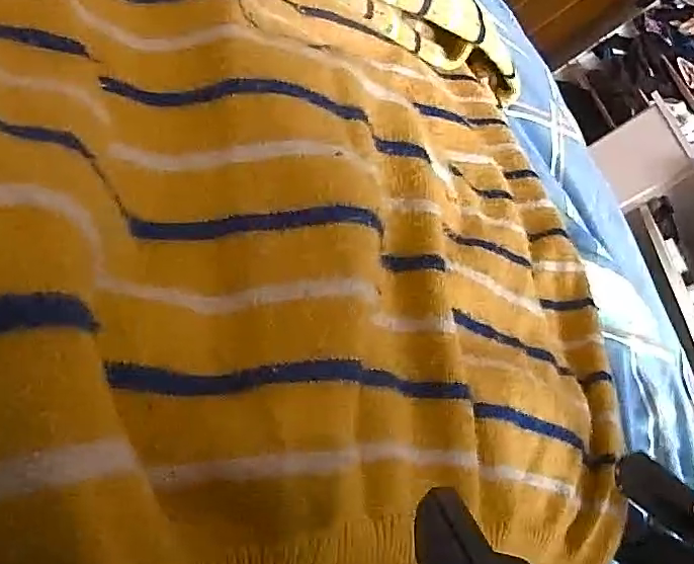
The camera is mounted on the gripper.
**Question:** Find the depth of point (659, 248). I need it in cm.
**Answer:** 163.8 cm or so.

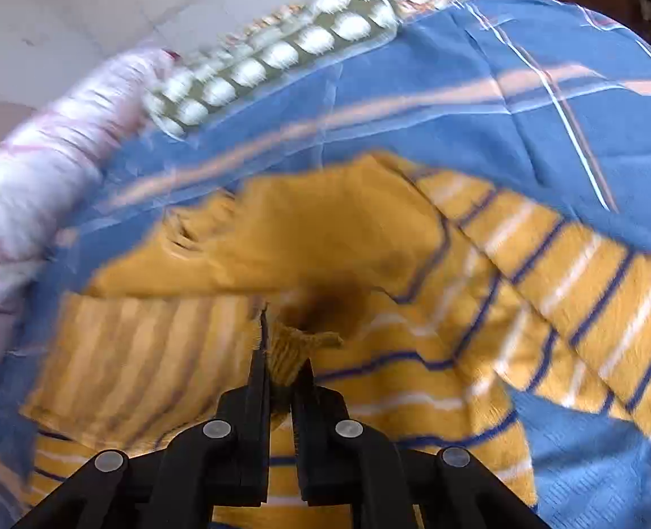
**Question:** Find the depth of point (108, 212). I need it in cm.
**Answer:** 42.0 cm or so.

